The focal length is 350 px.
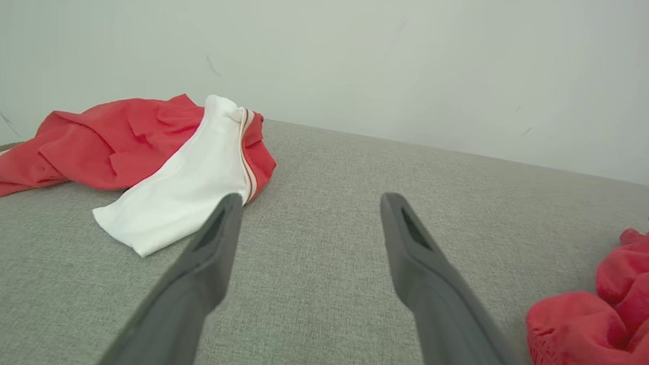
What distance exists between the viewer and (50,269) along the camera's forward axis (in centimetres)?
20.7

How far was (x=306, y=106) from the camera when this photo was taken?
0.608 metres

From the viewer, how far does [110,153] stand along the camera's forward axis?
297 mm

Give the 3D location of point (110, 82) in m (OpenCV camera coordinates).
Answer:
(-0.391, -0.182, 0.608)

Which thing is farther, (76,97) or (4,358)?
(76,97)

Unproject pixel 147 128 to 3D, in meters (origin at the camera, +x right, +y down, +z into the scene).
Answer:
(-0.166, -0.051, 0.317)

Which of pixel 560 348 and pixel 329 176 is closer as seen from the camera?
pixel 560 348

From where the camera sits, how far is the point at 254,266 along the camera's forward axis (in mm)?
224

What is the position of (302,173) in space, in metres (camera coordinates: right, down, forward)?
(-0.020, -0.008, 0.326)

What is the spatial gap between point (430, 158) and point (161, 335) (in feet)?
1.240

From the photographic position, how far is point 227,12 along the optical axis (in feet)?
1.780

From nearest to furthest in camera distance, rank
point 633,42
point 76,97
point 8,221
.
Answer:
point 8,221, point 633,42, point 76,97

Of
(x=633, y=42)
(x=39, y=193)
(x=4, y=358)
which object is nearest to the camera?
(x=4, y=358)

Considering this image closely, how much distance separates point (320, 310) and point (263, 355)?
0.041 m

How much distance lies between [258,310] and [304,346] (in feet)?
0.107

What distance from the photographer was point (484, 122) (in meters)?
0.603

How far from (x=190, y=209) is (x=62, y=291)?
0.291 ft

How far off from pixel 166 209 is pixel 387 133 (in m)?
0.452

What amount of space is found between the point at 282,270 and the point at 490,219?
18.6 centimetres

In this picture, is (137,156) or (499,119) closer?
(137,156)

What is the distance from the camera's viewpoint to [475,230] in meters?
0.287

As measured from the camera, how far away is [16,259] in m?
0.211

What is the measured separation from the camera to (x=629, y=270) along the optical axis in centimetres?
21.3
